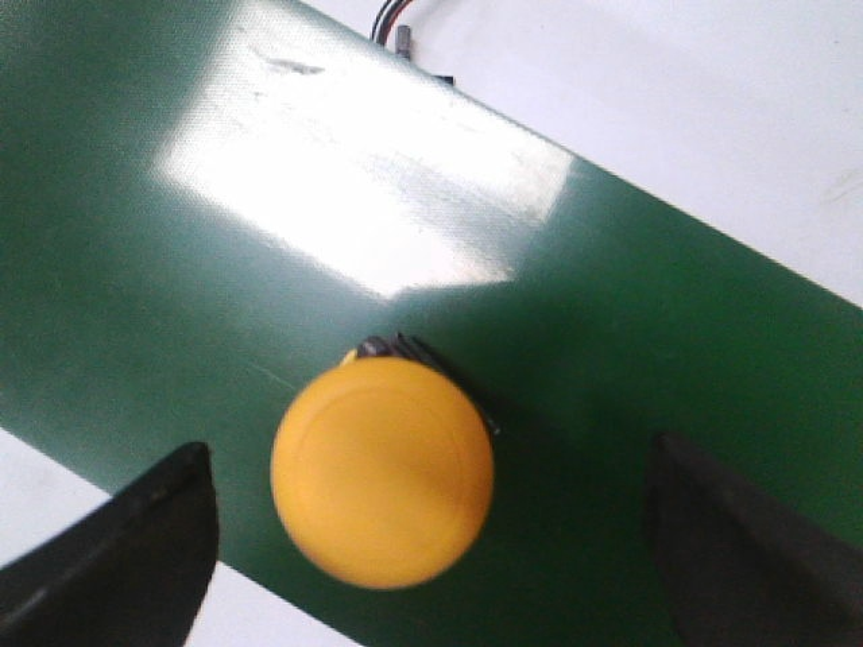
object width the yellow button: 40mm.
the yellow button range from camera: 117mm.
